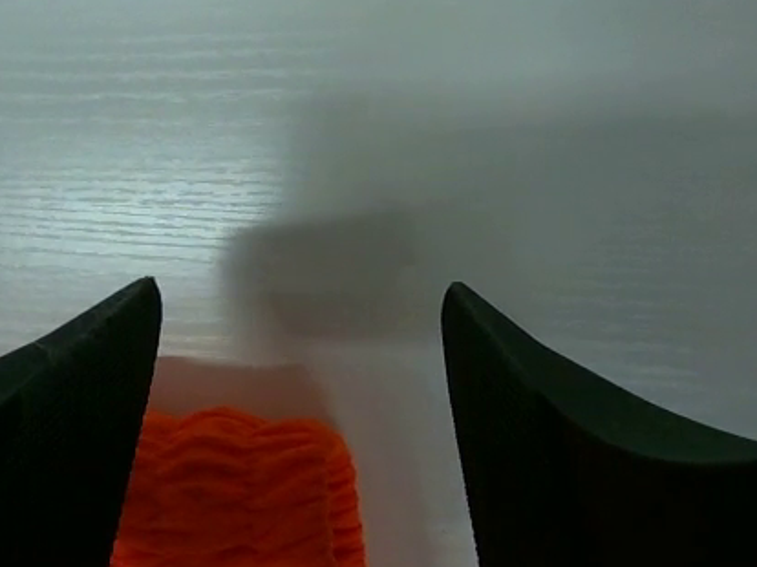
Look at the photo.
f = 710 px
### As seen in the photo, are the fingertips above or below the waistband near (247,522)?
above

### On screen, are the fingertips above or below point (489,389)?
above

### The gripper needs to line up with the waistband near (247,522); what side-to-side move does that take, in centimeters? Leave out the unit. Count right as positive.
-1.0

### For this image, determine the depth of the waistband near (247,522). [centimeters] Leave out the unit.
15.8

